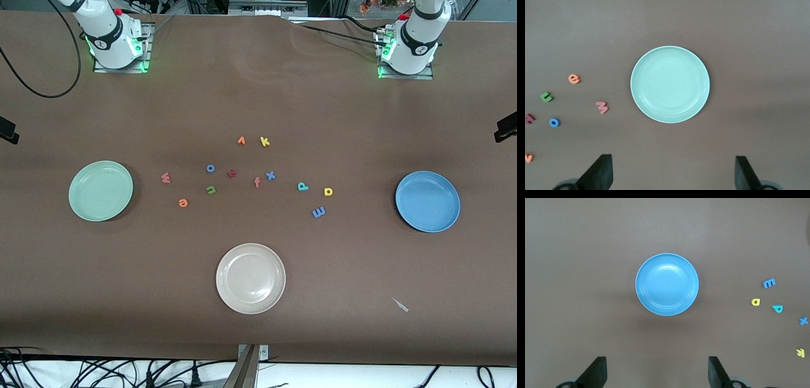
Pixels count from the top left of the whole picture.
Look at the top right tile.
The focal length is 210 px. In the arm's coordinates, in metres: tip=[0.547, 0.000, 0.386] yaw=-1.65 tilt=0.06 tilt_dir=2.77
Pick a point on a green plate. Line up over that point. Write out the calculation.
Green plate: pixel (670, 84)
Spot straight below the gripper: (686, 81)
Error right in the picture ≈ -0.042 m
Error up in the picture ≈ -0.007 m
Picture right, in the arm's axes = (cos(yaw), sin(yaw)) = (cos(-1.65), sin(-1.65)) = (-0.079, -0.997)
Picture up, in the arm's axes = (-sin(yaw), cos(yaw)) = (0.997, -0.079)
Move = error right · picture right + error up · picture up = -0.042 · (-0.079, -0.997) + (-0.007) · (0.997, -0.079) = (-0.004, 0.042) m
Goal = tip + move = (0.547, 0.000) + (-0.004, 0.042) = (0.543, 0.042) m
Length of the move = √((-0.004)² + 0.042²) = 0.042 m
Lined up already (within 0.02 m)? 0.042 ≥ 0.02, so no
